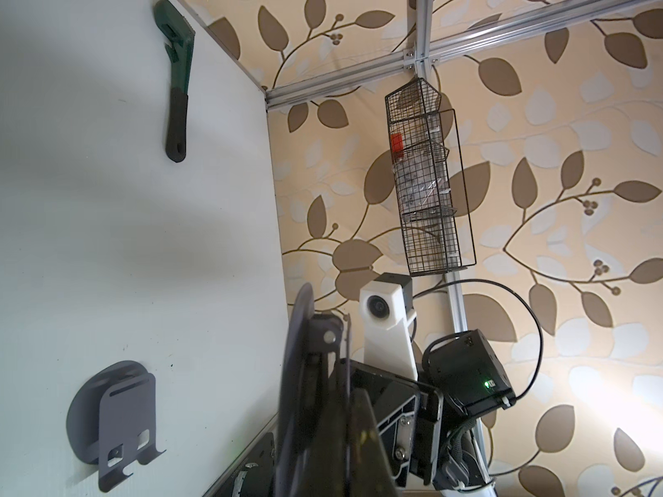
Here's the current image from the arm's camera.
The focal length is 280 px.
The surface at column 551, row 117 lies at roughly 0.612 m from the camera.
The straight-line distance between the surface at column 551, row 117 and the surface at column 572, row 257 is 0.307 m.
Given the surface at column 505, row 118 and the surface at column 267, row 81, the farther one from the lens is the surface at column 267, row 81.
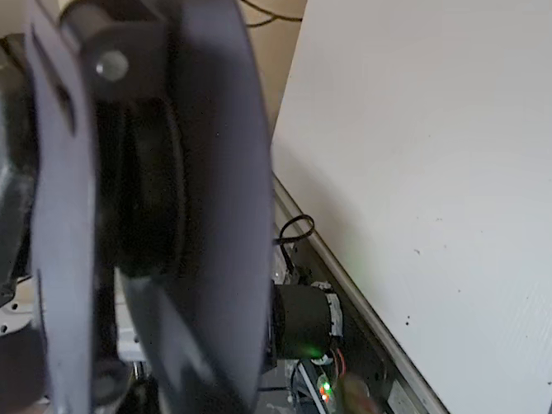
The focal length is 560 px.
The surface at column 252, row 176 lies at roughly 0.072 m from the camera.
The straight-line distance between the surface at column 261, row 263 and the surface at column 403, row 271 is 0.430 m.
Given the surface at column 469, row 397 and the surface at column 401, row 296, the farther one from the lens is the surface at column 401, row 296.
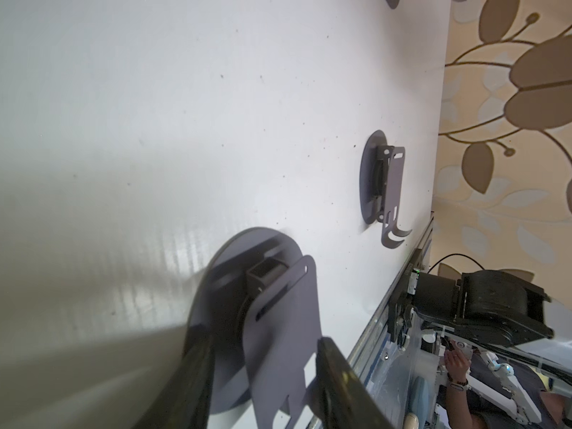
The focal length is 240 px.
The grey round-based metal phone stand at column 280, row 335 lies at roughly 0.106 m from the camera.
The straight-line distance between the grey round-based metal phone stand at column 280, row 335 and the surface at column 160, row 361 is 0.048 m.
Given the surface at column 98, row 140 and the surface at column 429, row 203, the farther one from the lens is the surface at column 429, row 203.
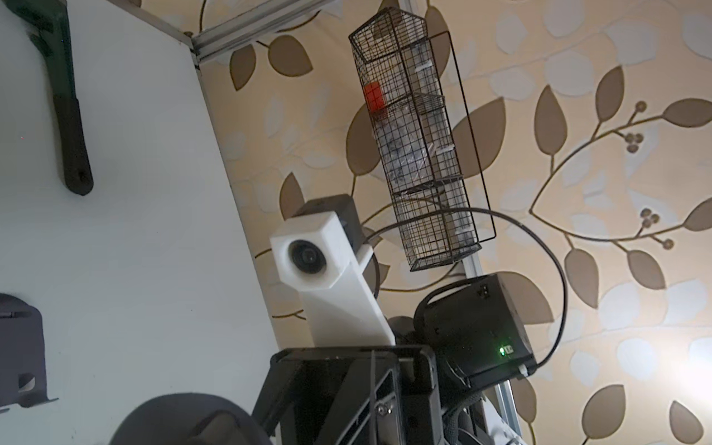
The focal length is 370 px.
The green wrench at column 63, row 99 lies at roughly 0.450 m from the camera.
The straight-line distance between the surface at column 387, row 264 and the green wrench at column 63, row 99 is 0.544 m.
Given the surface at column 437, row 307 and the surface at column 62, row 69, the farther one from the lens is the surface at column 62, row 69.
